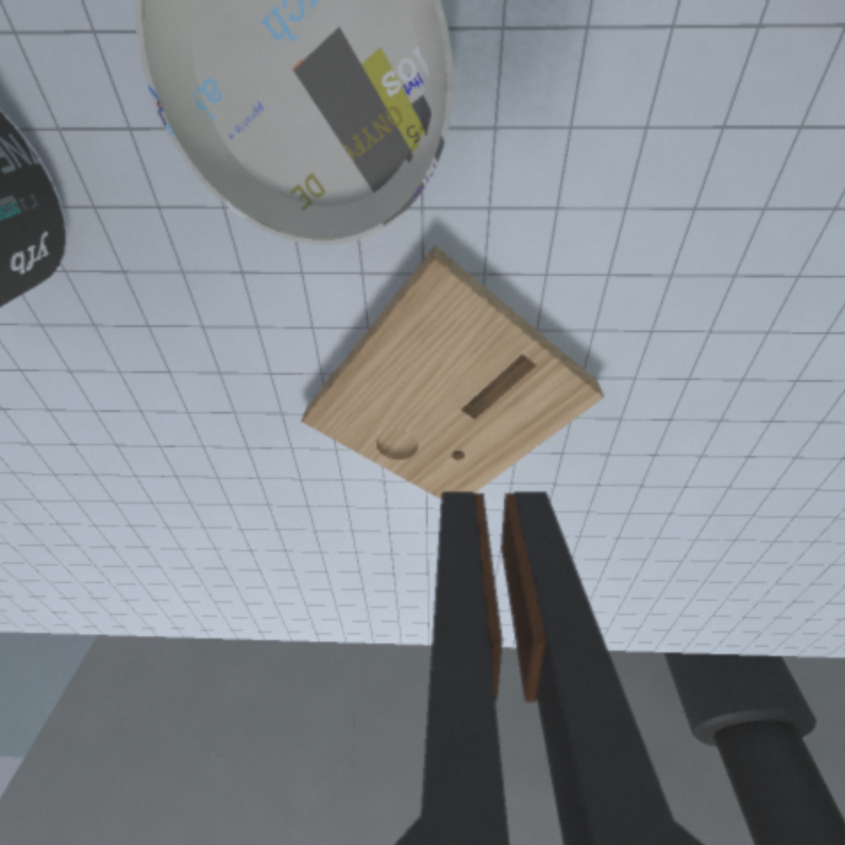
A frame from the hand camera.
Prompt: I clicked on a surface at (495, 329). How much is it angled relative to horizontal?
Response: 0°

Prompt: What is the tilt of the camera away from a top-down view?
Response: 40°

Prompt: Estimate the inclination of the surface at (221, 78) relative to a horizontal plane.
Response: 0°

